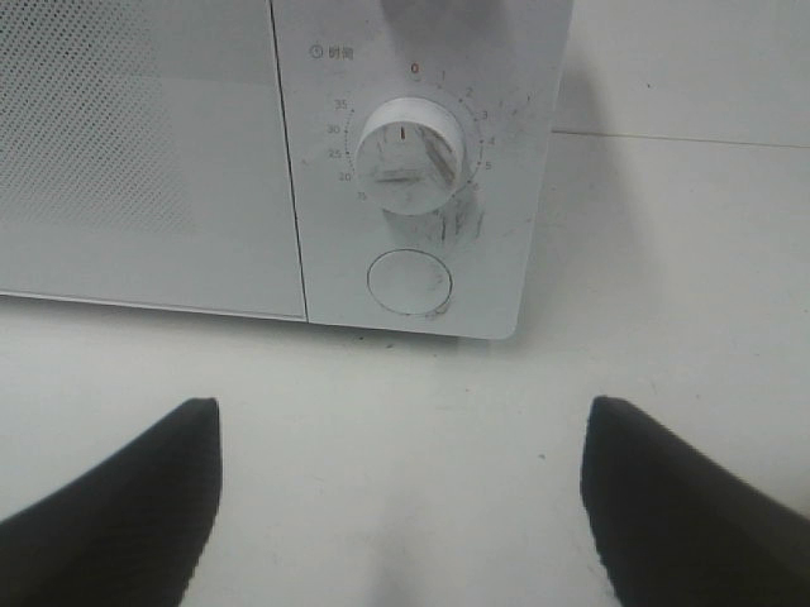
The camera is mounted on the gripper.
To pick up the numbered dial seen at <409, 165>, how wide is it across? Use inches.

Somewhere near 1.4 in.

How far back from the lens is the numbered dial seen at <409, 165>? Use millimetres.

Roughly 211 mm from the viewpoint.

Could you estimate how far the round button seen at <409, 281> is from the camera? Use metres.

It's about 0.264 m away.

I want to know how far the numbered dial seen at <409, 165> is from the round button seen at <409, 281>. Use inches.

Around 2.6 in.

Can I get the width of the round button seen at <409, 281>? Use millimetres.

Around 35 mm, I'd say.

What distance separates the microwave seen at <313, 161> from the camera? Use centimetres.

About 23.4 cm from the camera.

